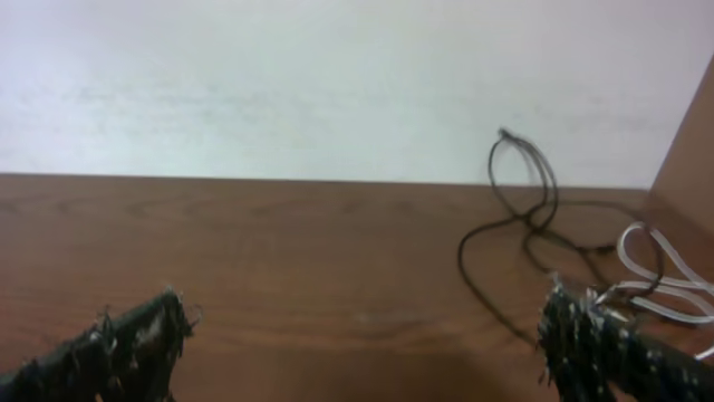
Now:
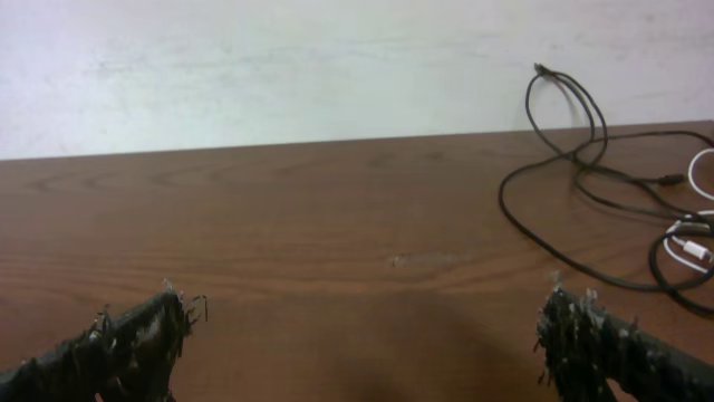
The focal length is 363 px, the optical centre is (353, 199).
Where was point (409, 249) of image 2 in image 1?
[373, 305]
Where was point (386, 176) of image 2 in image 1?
[356, 225]
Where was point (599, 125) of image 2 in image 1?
[551, 189]
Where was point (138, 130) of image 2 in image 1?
[116, 154]
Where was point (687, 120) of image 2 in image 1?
[625, 187]
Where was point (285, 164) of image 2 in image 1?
[260, 203]
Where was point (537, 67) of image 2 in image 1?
[501, 131]
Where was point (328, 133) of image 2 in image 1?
[304, 173]
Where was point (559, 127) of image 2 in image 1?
[517, 185]
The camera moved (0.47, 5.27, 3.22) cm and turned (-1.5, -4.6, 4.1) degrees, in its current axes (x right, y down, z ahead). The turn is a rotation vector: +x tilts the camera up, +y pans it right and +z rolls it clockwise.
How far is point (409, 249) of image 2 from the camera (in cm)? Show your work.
In image 1: (373, 305)
Lens distortion: small
Corrected for the turn = (373, 305) rotated by (1.5, 4.6, -4.1) degrees = (409, 293)
Shift in y = 293 - 249 = 44 px
Pixels from centre = 293 - 199 = 94 px
Depth = (focal length * move down - pixels from centre * move ahead) / shift = (363 * 5.27 - 94 * 3.22) / 44 = (1913.01 - 302.68) / 44 = 1610.33 / 44 = 36.6 cm
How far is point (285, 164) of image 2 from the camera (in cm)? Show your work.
In image 1: (260, 203)
Lens distortion: small
Corrected for the turn = (260, 203) rotated by (1.5, 4.6, -4.1) degrees = (291, 199)
Shift in y = 199 - 164 = 35 px
Pixels from centre = 199 - 199 = 0 px
Depth = (focal length * move down - pixels from centre * move ahead) / shift = (363 * 5.27 - 0 * 3.22) / 35 = (1913.01 - 0) / 35 = 1913.01 / 35 = 54.7 cm
